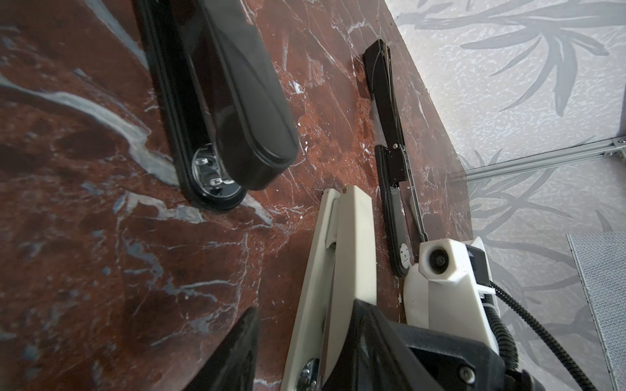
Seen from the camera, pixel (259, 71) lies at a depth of 8.9 centimetres.
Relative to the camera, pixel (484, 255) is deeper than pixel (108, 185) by 9.0 centimetres.
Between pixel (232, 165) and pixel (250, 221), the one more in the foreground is pixel (232, 165).
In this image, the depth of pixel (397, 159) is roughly 27.6 centimetres.
